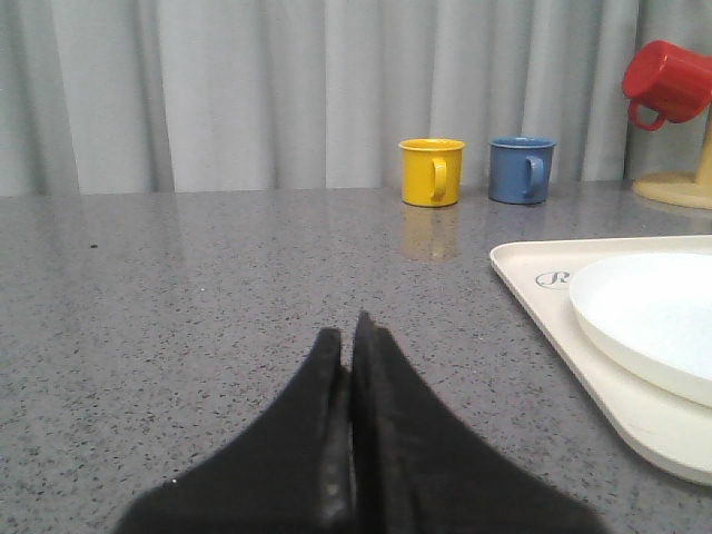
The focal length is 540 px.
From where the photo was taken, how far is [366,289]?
40.6 cm

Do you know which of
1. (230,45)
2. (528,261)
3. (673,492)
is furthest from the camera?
(230,45)

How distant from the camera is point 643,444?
22.8 cm

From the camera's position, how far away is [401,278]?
1.396 feet

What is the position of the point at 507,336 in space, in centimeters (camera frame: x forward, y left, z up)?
(33.5, -9.2, -5.8)

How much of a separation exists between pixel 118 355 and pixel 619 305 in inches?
12.46

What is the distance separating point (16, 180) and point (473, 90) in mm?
588

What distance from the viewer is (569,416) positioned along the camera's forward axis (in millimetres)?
260

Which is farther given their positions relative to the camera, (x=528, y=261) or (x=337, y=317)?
(x=528, y=261)

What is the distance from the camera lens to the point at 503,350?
319 millimetres

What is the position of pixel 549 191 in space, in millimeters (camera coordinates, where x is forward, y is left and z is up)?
(682, -239, 63)

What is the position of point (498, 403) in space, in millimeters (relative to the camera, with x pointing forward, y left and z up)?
(272, -70, -80)

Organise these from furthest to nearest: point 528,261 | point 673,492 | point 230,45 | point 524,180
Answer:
point 230,45 → point 524,180 → point 528,261 → point 673,492

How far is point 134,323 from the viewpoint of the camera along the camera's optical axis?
1.190ft

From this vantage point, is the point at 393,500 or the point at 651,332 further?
the point at 651,332

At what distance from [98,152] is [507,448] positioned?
622mm

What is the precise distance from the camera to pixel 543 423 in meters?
0.26

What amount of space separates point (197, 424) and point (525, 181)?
465 mm

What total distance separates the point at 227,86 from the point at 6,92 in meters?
0.26

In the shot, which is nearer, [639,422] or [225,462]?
[225,462]

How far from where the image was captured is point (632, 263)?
39.6 centimetres

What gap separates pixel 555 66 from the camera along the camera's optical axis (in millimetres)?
688

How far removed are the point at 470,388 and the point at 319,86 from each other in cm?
49.7
